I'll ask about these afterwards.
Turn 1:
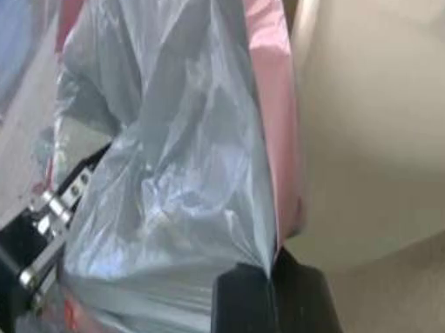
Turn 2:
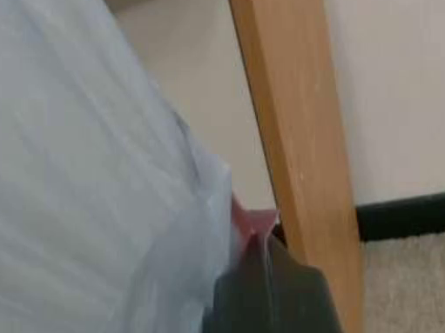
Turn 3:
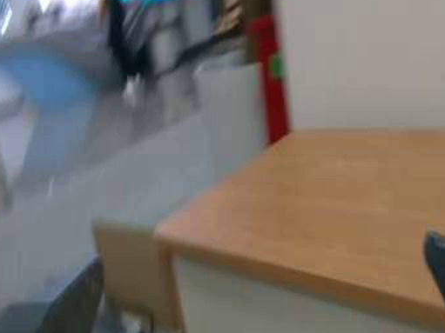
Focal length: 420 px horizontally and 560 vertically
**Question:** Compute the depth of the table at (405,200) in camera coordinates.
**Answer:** 45.3 centimetres.

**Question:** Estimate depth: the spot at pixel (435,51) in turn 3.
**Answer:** 62.4 centimetres.

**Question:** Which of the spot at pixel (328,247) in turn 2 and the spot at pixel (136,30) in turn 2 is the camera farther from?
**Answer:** The spot at pixel (328,247) in turn 2.

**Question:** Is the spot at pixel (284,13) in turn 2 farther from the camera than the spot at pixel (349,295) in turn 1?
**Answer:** No.

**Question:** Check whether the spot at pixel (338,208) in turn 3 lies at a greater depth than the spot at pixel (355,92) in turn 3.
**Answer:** No.

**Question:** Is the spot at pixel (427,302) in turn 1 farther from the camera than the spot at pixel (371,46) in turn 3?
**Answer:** No.

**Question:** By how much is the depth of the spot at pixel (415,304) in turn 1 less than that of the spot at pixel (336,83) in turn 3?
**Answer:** 19.7 centimetres.

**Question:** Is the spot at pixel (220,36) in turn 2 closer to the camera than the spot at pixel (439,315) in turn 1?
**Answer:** Yes.

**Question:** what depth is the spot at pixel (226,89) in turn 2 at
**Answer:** 28.9 centimetres.

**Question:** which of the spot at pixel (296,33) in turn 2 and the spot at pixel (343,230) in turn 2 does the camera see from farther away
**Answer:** The spot at pixel (343,230) in turn 2.

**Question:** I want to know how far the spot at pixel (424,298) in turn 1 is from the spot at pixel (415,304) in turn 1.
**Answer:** 1.2 centimetres.

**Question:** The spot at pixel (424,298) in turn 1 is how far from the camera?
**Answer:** 54.1 centimetres.

